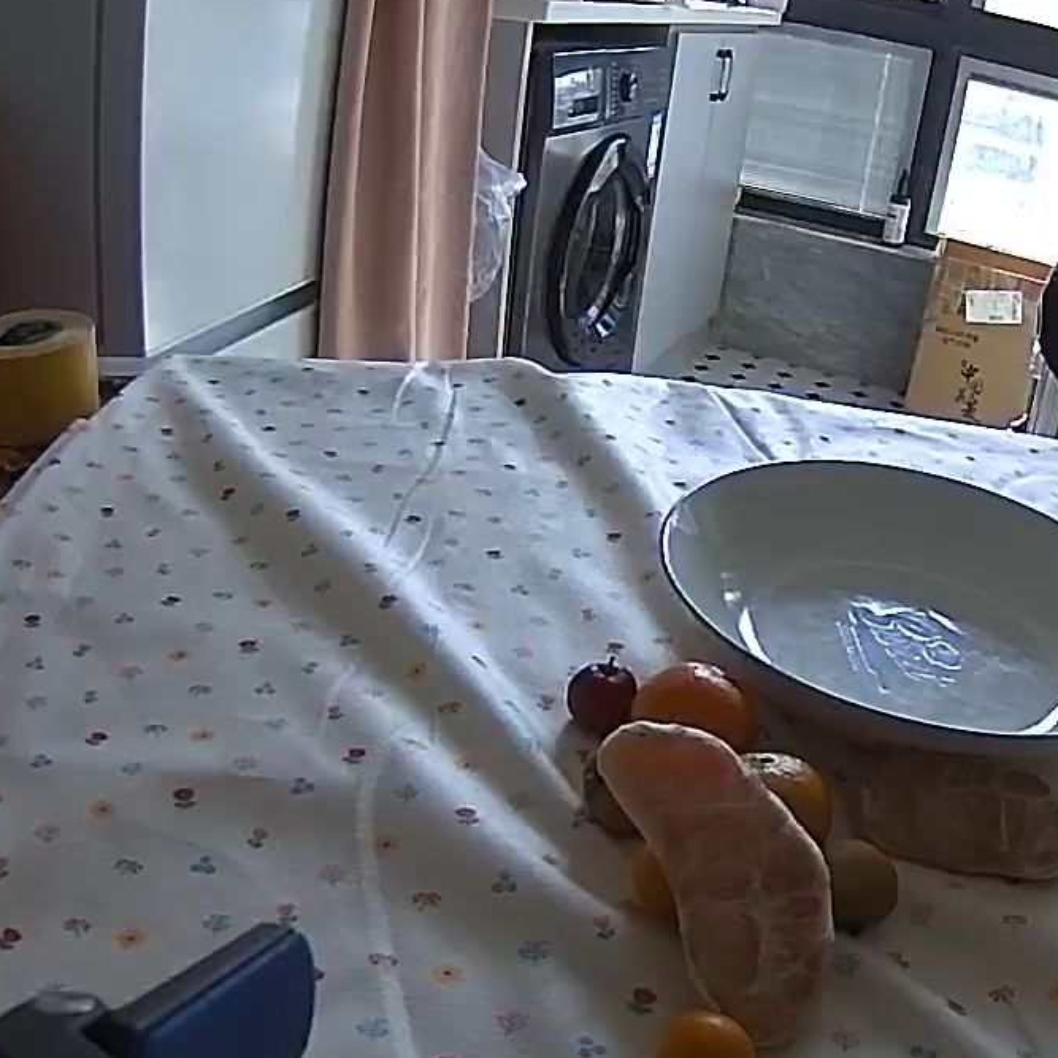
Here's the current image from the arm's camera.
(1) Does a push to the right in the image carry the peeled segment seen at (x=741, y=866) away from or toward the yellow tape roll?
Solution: Away from.
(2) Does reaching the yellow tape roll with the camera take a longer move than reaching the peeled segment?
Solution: Yes.
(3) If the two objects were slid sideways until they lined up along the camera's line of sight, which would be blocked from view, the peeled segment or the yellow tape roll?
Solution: The yellow tape roll.
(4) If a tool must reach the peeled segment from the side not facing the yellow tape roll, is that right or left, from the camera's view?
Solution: Right.
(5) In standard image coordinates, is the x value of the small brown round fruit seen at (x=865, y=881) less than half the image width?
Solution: No.
